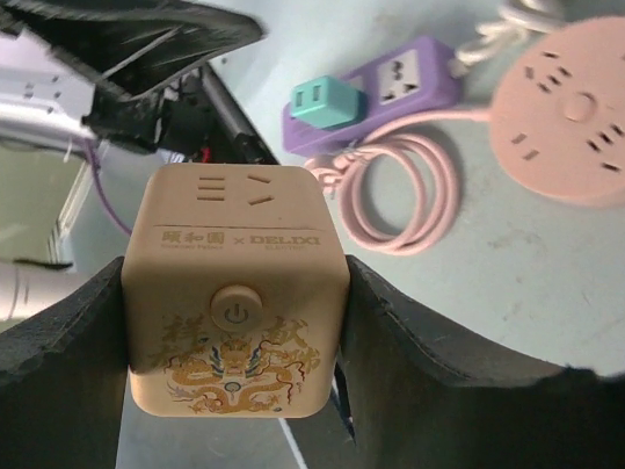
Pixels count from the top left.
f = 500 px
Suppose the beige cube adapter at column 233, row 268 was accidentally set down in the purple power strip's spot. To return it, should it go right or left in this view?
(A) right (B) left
B
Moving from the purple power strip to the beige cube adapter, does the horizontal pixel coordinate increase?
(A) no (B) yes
A
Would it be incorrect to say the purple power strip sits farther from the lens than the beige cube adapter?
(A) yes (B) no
B
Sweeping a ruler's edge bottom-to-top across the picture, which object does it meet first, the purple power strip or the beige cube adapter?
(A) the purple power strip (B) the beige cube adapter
B
